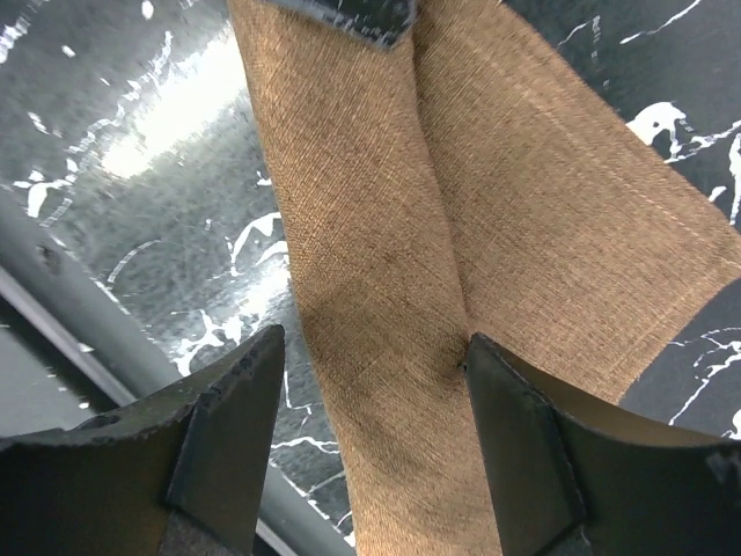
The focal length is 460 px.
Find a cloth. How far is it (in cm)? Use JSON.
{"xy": [464, 194], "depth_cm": 15.7}
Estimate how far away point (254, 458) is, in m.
0.12
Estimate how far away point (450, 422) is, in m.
0.15
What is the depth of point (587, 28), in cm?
14.0
